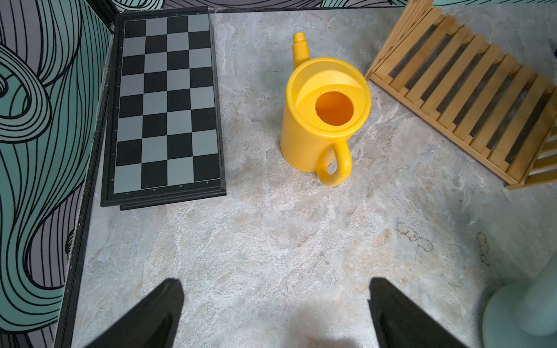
1. The spot at pixel (136,313) is how far from the camera (meters)? Use a full sentence.
Seen from the camera, the spot at pixel (136,313) lies at a depth of 0.070 m.
2. closer one? the spot at pixel (126,213) / the spot at pixel (81,123)
Use a full sentence.
Of the two, the spot at pixel (126,213) and the spot at pixel (81,123), the one nearest the camera is the spot at pixel (126,213).
3. Compute the depth of the spot at pixel (359,172) in camera coordinates. [meters] Use a full sentence.
The distance from the camera to the spot at pixel (359,172) comes out to 0.315 m.
